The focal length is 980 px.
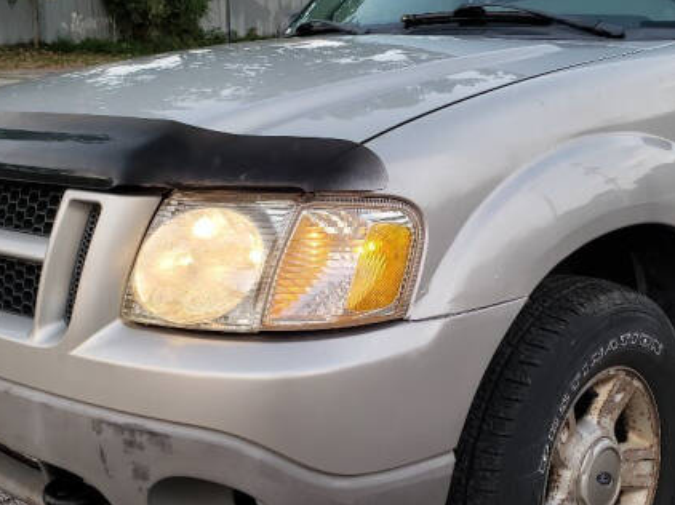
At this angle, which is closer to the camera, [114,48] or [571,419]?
[571,419]

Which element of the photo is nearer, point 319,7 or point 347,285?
point 347,285

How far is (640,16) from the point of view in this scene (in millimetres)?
2488

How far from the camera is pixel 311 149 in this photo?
1.60m

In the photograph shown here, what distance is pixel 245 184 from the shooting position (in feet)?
5.23

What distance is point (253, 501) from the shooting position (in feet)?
5.39

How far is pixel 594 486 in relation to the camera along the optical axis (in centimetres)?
194

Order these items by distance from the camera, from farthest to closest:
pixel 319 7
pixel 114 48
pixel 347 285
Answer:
pixel 114 48 → pixel 319 7 → pixel 347 285

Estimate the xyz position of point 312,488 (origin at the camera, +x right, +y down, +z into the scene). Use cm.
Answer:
(-4, 37, 154)

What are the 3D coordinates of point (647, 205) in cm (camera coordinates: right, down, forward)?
(63, -10, 196)

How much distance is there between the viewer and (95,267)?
5.41ft

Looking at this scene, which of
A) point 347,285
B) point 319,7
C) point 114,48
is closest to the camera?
point 347,285

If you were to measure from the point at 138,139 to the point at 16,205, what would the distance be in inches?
12.4

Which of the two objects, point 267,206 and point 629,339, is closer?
point 267,206

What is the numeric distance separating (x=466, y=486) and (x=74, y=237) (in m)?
0.80

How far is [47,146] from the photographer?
5.82ft

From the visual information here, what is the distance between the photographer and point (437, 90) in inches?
73.3

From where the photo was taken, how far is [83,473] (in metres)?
1.69

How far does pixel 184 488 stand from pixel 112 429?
0.16 metres

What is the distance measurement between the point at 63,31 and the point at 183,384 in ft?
101

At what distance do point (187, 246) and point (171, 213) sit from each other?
0.06 m

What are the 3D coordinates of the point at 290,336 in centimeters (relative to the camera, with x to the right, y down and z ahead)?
(-7, 13, 156)

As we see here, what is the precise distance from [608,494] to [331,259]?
2.80ft
